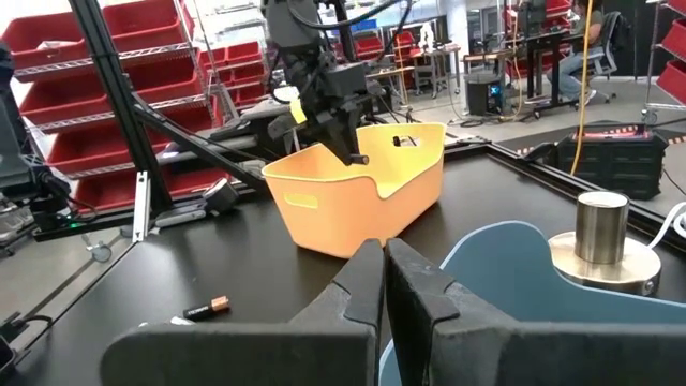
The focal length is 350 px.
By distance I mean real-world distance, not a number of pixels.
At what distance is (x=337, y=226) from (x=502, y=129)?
363.0cm

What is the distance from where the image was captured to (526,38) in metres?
3.56

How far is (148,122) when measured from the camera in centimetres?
69.5

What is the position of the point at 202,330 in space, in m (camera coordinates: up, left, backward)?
(-0.013, 0.014, -0.034)

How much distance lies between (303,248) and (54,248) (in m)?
3.69

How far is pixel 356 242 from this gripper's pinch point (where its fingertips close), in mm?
342

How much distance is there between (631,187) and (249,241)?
91.70 inches

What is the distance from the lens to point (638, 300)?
214 millimetres

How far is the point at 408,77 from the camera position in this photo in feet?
15.24

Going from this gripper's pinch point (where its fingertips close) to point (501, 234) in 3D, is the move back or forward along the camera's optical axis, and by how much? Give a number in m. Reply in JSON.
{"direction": "forward", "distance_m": 0.119}

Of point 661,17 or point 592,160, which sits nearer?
point 592,160

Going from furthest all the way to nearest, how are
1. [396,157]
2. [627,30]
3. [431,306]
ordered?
[627,30] > [396,157] > [431,306]

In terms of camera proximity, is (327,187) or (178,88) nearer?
(327,187)

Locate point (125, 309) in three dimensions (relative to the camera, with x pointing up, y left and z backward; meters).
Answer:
(-0.150, 0.285, -0.447)

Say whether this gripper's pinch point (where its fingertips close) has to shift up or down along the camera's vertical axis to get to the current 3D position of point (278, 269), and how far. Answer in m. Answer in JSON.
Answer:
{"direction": "down", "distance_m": 0.084}

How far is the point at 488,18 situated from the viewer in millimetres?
4394

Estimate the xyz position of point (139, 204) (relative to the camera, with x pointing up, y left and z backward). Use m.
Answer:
(-0.020, 0.406, -0.684)

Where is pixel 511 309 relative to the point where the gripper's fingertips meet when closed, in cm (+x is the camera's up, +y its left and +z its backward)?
(-6.0, -10.3, -12.5)

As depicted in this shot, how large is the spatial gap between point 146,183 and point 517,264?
709mm

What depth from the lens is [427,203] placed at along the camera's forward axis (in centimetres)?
54.5

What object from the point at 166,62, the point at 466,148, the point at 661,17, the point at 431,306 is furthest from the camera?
the point at 661,17

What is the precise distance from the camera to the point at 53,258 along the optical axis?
9.568ft

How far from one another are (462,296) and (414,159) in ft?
1.89

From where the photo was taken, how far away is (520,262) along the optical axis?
231 millimetres

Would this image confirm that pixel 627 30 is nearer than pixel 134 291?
No

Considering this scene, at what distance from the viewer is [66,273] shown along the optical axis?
8.493 feet

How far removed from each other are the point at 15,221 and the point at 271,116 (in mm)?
3379
